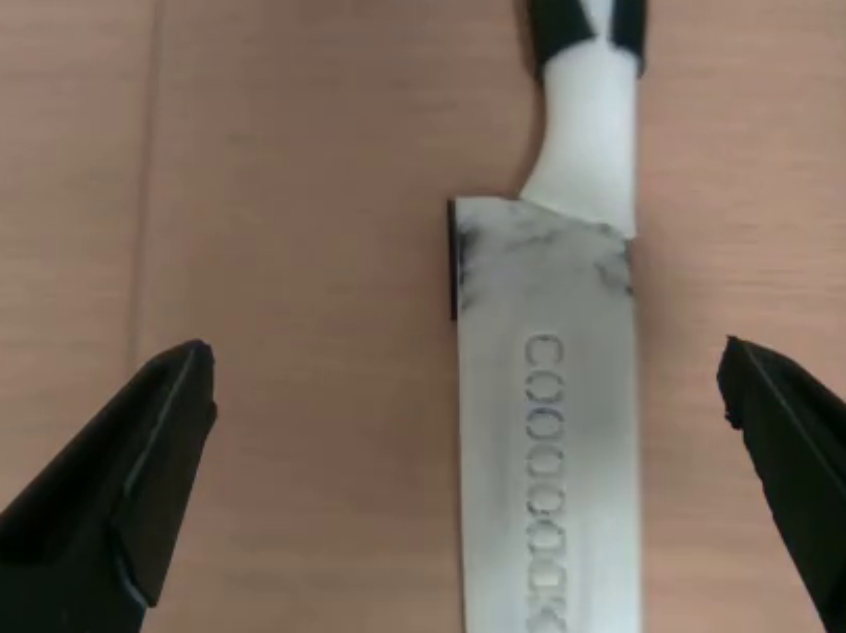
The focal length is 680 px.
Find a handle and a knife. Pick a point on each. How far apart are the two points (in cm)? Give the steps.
Handle: at (588, 32), depth ≈ 18.4 cm
Knife: at (542, 283), depth ≈ 17.8 cm
Offset in the image plane ≈ 7.1 cm
Depth offset = 18.4 − 17.8 = 0.6 cm
Straight-line distance = √(offset in the image plane² + depth offset²) = √(7.1² + 0.6²) = 7.1 cm
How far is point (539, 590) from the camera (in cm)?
16.8
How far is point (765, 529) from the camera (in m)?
0.181
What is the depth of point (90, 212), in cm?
19.8
